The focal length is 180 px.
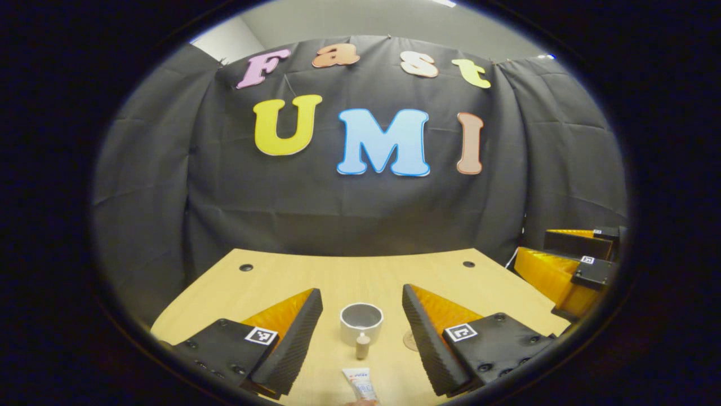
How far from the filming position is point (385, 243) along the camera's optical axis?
759 mm

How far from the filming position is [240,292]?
1.363 ft

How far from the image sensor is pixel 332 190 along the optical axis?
0.706 metres

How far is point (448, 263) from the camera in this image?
0.667m

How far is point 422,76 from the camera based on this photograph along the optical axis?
57.5 cm

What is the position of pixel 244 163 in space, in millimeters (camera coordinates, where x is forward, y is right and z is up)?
(652, -511, 222)

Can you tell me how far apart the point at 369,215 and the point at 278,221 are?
0.390m

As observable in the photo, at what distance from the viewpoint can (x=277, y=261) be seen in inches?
25.89

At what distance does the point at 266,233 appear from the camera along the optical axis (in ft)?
2.381

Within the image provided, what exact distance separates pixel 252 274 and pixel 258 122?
0.695m

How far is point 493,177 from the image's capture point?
2.120ft

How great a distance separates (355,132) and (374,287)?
64.2 centimetres

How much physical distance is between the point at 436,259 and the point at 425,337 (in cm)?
71.7

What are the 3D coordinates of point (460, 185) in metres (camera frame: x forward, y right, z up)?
(0.715, 0.446, 0.111)

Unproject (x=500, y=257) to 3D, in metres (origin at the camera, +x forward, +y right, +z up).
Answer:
(0.705, 0.736, -0.297)

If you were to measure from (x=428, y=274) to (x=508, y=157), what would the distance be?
70.5cm

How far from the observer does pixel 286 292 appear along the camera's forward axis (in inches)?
18.70

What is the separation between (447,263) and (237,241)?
974 mm
